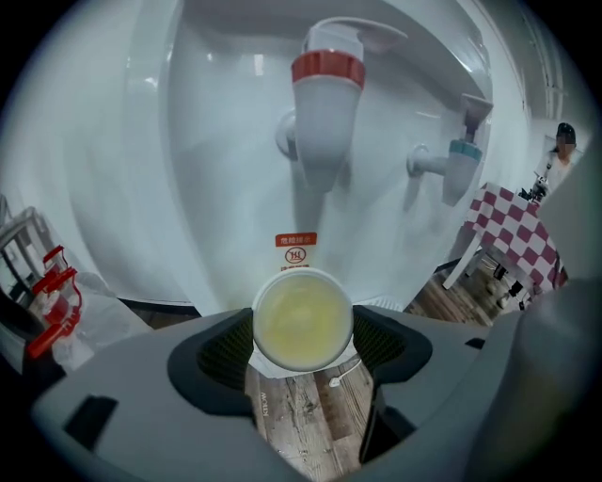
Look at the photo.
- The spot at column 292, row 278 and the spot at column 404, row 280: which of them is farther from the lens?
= spot at column 404, row 280
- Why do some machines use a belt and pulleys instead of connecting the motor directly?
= Belts and pulleys can carry power to a shaft some way off and change its speed or turning force.
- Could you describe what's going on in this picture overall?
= A gripper is holding a cup of pale yellowish liquid in front of a white water dispenser with two taps. Behind it there is a wood-look floor, a table with a checkered cloth on the right, and a person in the background.
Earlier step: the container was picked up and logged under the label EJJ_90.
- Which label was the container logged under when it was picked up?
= EJJ_90
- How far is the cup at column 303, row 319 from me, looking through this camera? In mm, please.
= 101
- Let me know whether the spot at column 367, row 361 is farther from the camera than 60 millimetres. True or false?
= True
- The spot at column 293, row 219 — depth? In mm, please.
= 93
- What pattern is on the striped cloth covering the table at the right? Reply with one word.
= Checkered
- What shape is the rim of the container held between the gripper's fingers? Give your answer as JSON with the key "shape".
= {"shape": "round"}
